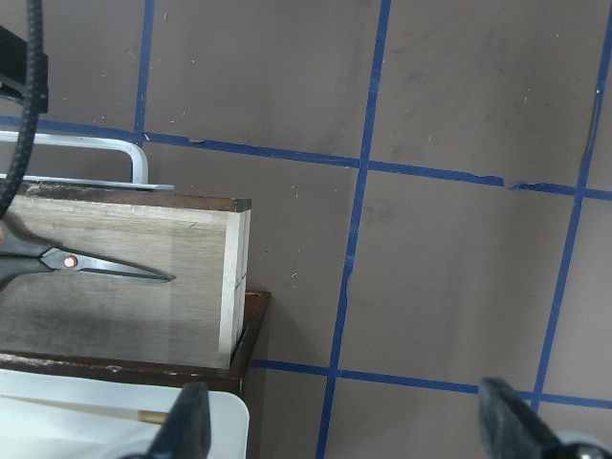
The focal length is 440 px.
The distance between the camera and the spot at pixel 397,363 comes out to 20.0 inches.
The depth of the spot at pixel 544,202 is 19.1 inches.
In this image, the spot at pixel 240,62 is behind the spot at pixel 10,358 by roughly 7.0 inches.
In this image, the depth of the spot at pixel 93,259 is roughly 14.1 inches.
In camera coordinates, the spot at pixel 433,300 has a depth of 19.6 inches.
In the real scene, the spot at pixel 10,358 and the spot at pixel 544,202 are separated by 20.0 inches, point to point.
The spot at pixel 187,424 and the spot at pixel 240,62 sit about 16.4 inches from each other.
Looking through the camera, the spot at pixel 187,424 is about 4.8 inches away.
